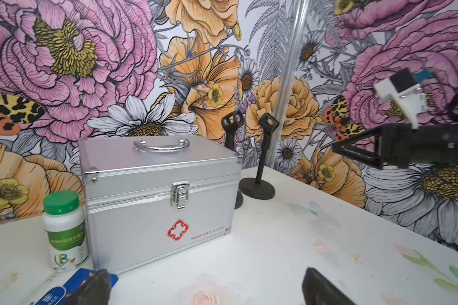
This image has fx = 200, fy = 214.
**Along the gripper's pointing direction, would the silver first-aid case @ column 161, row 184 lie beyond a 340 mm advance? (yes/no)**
No.

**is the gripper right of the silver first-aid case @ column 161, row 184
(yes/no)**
Yes.

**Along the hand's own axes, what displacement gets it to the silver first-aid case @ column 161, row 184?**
Left: 68 mm, down: 56 mm and forward: 180 mm.

